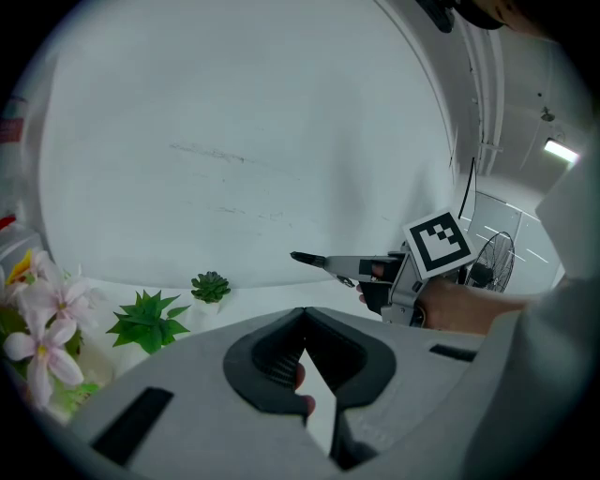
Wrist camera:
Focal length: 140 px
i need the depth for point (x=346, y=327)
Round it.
7 centimeters

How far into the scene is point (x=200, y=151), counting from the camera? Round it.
23 centimeters

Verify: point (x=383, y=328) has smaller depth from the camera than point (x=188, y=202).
yes

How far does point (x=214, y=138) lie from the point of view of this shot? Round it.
23 centimeters

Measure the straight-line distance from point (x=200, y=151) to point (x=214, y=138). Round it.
4 centimeters

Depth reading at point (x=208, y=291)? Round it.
23 centimeters

